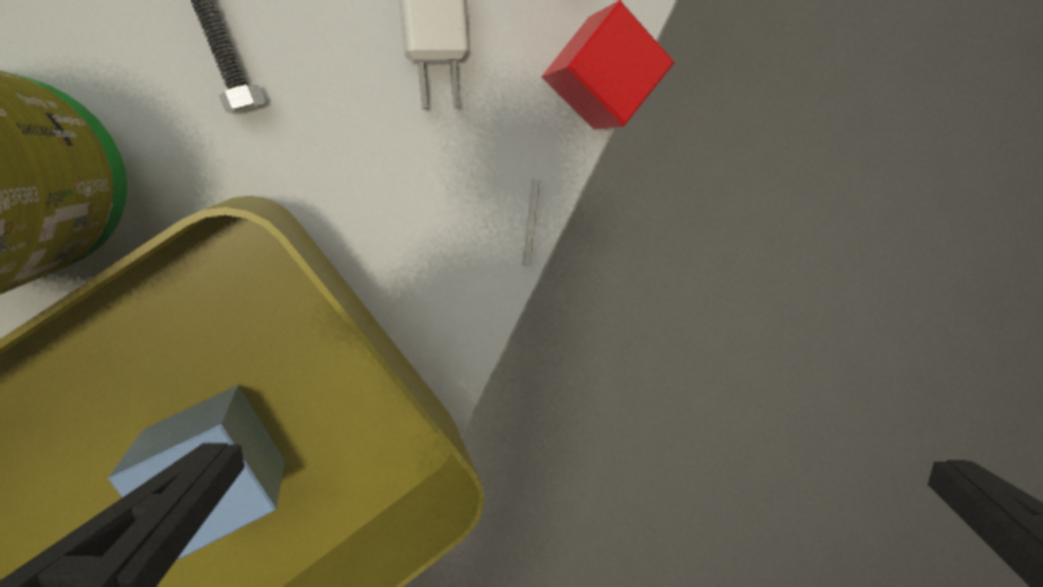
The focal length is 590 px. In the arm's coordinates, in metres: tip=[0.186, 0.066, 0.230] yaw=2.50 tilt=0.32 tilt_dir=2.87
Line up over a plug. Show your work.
Plug: pixel (434, 38)
Going straight down, the gripper lands at: (424, 262)
Offset right in the picture ≈ 0.003 m
Offset up in the picture ≈ 0.088 m
Picture right, in the arm's axes = (cos(yaw), sin(yaw)) = (cos(2.50), sin(2.50)) = (-0.801, 0.598)
Picture up, in the arm's axes = (-sin(yaw), cos(yaw)) = (-0.598, -0.801)
Move = offset right × picture right + offset up × picture up = 0.003 × (-0.801, 0.598) + 0.088 × (-0.598, -0.801) = (-0.055, -0.069) m
Goal = tip + move = (0.186, 0.066) + (-0.055, -0.069) = (0.131, -0.003) m
Distance to move = √((-0.055)² + (-0.069)²) = 0.088 m
Lined up to begin with (within 0.02 m)? 0.088 ≥ 0.02, so no
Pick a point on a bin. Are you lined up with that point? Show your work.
Bin: pixel (294, 377)
Going straight down, the gripper lands at: (424, 262)
Offset right in the picture ≈ -0.055 m
Offset up in the picture ≈ -0.047 m
Picture right, in the arm's axes = (cos(yaw), sin(yaw)) = (cos(2.50), sin(2.50)) = (-0.801, 0.598)
Picture up, in the arm's axes = (-sin(yaw), cos(yaw)) = (-0.598, -0.801)
Move = offset right × picture right + offset up × picture up = -0.055 × (-0.801, 0.598) + (-0.047) × (-0.598, -0.801) = (0.072, 0.005) m
Goal = tip + move = (0.186, 0.066) + (0.072, 0.005) = (0.258, 0.071) m
Distance to move = √(0.072² + 0.005²) = 0.072 m
Lined up (within 0.02 m)? 0.072 ≥ 0.02, so no
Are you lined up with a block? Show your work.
Block: pixel (198, 428)
Going straight down, the gripper lands at: (424, 262)
Offset right in the picture ≈ -0.086 m
Offset up in the picture ≈ -0.052 m
Picture right, in the arm's axes = (cos(yaw), sin(yaw)) = (cos(2.50), sin(2.50)) = (-0.801, 0.598)
Picture up, in the arm's axes = (-sin(yaw), cos(yaw)) = (-0.598, -0.801)
Move = offset right × picture right + offset up × picture up = -0.086 × (-0.801, 0.598) + (-0.052) × (-0.598, -0.801) = (0.100, -0.010) m
Goal = tip + move = (0.186, 0.066) + (0.100, -0.010) = (0.286, 0.056) m
Distance to move = √(0.100² + (-0.010)²) = 0.100 m
Lined up (within 0.02 m)? 0.100 ≥ 0.02, so no
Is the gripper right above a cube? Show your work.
Cube: pixel (608, 67)
Going straight down, the gripper lands at: (424, 262)
Offset right in the picture ≈ 0.067 m
Offset up in the picture ≈ 0.079 m
Picture right, in the arm's axes = (cos(yaw), sin(yaw)) = (cos(2.50), sin(2.50)) = (-0.801, 0.598)
Picture up, in the arm's axes = (-sin(yaw), cos(yaw)) = (-0.598, -0.801)
Move = offset right × picture right + offset up × picture up = 0.067 × (-0.801, 0.598) + 0.079 × (-0.598, -0.801) = (-0.101, -0.023) m
Goal = tip + move = (0.186, 0.066) + (-0.101, -0.023) = (0.085, 0.043) m
Distance to move = √((-0.101)² + (-0.023)²) = 0.104 m
Lined up (within 0.02 m)? 0.104 ≥ 0.02, so no
